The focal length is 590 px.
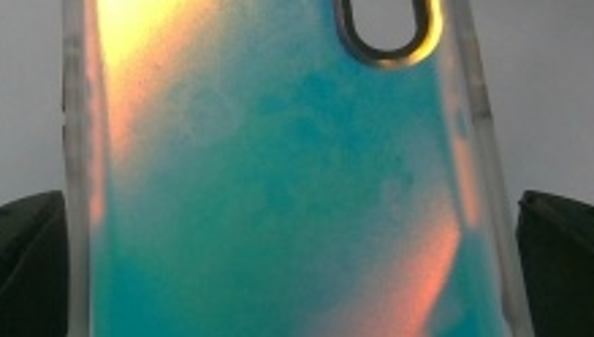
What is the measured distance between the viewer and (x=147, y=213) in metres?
0.086

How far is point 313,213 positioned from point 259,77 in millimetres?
23

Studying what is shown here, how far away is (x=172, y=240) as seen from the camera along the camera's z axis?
0.085 meters

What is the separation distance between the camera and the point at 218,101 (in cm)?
9.2

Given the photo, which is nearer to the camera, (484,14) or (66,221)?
(66,221)

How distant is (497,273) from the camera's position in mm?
89

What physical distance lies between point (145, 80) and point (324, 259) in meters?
0.039

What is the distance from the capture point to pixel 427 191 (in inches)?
3.54

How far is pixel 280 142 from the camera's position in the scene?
91 millimetres

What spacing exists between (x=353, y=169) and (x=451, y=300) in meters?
0.023

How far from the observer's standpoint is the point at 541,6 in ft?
0.722

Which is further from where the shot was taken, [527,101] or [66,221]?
[527,101]

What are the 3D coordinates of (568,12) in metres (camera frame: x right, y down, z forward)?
(0.093, -0.054, 0.217)

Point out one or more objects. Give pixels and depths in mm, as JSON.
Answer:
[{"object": "case", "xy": [283, 218], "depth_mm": 87}]

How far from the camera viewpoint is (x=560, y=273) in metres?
0.084

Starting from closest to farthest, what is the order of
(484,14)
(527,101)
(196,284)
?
(196,284)
(527,101)
(484,14)

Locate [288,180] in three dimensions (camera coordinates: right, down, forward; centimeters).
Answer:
(-0.1, 0.2, 8.9)

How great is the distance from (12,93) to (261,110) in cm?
16.3
